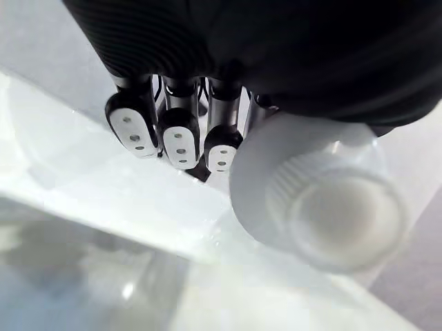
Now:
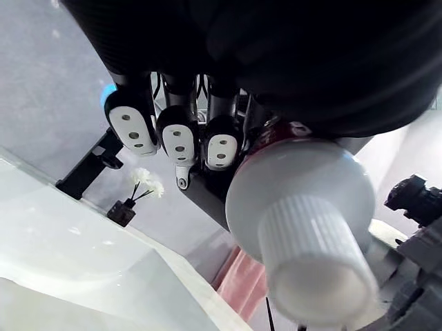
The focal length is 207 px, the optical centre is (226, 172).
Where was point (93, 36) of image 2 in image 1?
on the gripper
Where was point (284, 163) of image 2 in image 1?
moved
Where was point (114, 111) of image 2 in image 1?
on the gripper
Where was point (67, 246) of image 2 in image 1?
[175, 194]
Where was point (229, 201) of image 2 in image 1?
moved
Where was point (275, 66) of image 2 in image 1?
on the gripper
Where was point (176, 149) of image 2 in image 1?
on the gripper
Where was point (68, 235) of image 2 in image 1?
[174, 183]
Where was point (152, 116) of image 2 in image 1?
on the gripper
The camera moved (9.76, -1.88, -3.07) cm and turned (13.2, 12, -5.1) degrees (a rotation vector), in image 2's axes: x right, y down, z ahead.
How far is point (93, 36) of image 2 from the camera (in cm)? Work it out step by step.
Match in image 1: it moves with the camera, so can't triangulate
Depth ≈ 6.4 cm
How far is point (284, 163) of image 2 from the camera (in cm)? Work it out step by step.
Match in image 1: it moved, so can't triangulate
Depth ≈ 7.8 cm
